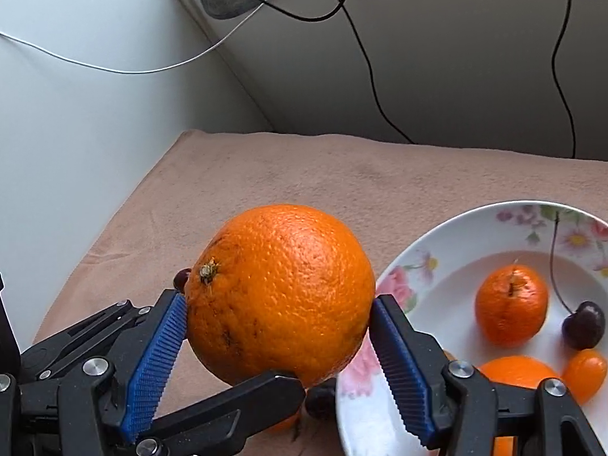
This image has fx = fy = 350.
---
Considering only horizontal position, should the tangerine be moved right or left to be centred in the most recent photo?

Left.

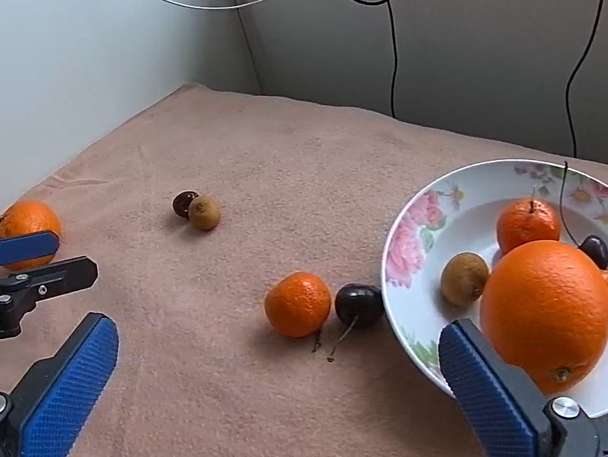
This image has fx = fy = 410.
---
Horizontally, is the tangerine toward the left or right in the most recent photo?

Right.

